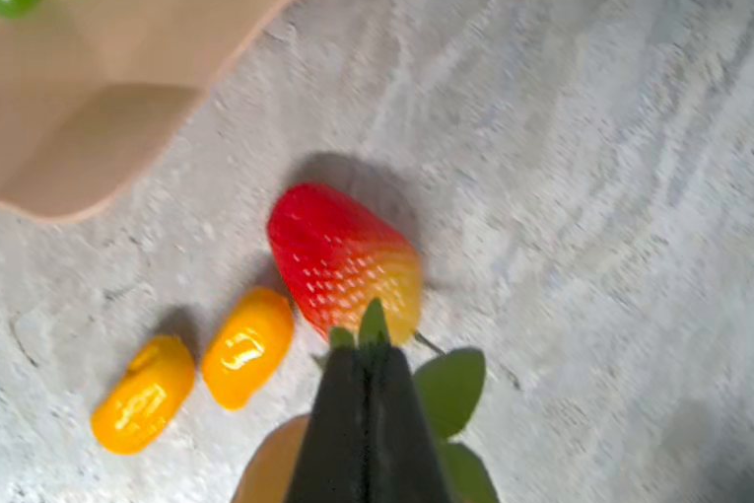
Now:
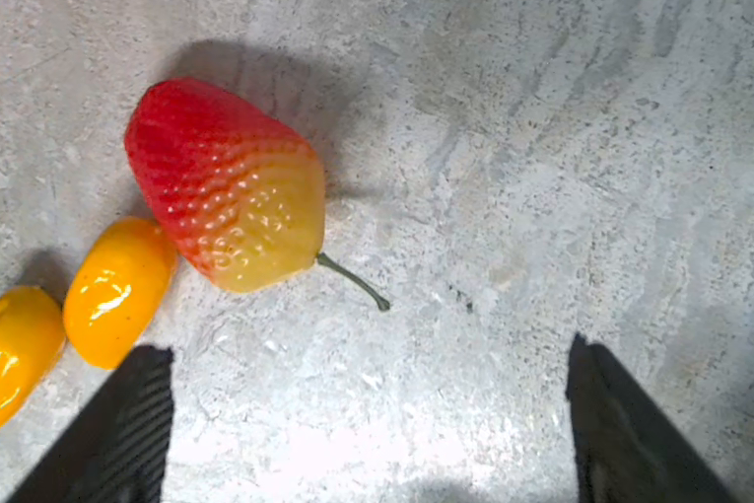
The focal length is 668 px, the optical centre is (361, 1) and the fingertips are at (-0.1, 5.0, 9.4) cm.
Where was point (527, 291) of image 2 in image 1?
[561, 376]
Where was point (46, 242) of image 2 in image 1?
[181, 300]
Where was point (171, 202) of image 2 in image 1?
[311, 282]
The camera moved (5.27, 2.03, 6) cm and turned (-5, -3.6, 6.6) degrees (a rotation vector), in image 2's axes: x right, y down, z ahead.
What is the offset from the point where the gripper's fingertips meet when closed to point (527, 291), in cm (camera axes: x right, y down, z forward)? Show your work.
Same point in image 1: (561, 376)
Lens distortion: small
With the camera's turn undone = (561, 376) rotated by (5, 3.6, -6.6) degrees = (636, 283)
Disparity in x = 636 - 527 = 109 px
Pixels from centre = 636 - 361 = 275 px
Depth = (focal length · move right - pixels from centre · move ahead) / disparity = (668 · 5.27 - 275 · 6) / 109 = (3520.36 - 1650) / 109 = 1870.36 / 109 = 17.2 cm
Right of the camera ≈ 4.3 cm
Down from the camera ≈ 7.0 cm
Offset = (right, down, depth) - fingertips = (4.3, 7.0, 17.2) - (-0.1, 5.0, 9.4) = (4.4, 2.0, 7.8) cm
Between the fingers? no
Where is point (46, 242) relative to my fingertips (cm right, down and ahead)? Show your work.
Same point in image 1: (181, 300)
Lens distortion: small
With the camera's turn undone = (181, 300) rotated by (5, 3.6, -6.6) degrees = (261, 244)
Disparity in x = 261 - 46 = 215 px
Pixels from centre = 261 - 361 = -100 px
Depth = (focal length · move right - pixels from centre · move ahead) / disparity = (668 · 5.27 - (-100) · 6) / 215 = (3520.36 - (-600)) / 215 = 4120.36 / 215 = 19.2 cm
Right of the camera ≈ -9.1 cm
Down from the camera ≈ 6.5 cm
Offset = (right, down, depth) - fingertips = (-9.1, 6.5, 19.2) - (-0.1, 5.0, 9.4) = (-9.0, 1.5, 9.8) cm
Between the fingers? no
